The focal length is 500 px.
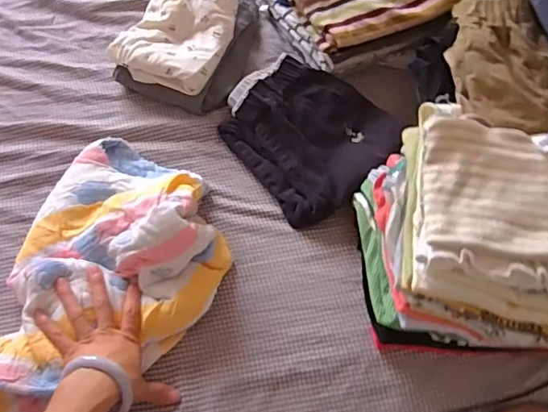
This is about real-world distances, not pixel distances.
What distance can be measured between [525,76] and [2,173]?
692 mm

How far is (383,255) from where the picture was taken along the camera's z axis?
591 millimetres

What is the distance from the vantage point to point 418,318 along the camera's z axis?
21.51 inches

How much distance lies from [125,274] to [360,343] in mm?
283

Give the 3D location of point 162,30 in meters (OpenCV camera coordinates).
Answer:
(-0.169, -0.263, 0.740)

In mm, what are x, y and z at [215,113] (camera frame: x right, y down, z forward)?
(-88, -136, 732)

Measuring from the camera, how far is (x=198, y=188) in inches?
23.84

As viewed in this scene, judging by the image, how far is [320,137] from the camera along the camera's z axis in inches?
28.05

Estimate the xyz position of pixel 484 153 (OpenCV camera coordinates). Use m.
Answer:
(0.211, -0.053, 0.547)

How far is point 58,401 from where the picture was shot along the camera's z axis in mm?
427

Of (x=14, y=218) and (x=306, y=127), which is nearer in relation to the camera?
(x=14, y=218)

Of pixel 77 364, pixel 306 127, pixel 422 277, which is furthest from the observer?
pixel 306 127

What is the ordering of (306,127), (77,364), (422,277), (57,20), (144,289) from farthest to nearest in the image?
(57,20)
(306,127)
(144,289)
(422,277)
(77,364)

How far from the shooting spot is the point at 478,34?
2.166ft

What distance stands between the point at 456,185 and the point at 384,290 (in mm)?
140

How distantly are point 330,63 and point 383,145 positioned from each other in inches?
6.24

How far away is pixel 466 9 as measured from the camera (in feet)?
2.283

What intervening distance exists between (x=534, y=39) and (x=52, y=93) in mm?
658

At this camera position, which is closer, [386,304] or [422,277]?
[422,277]

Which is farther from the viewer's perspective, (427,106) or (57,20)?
(57,20)

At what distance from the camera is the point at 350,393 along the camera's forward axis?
1.868 feet

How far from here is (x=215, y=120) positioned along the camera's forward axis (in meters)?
0.728

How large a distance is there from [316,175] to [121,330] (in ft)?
1.008
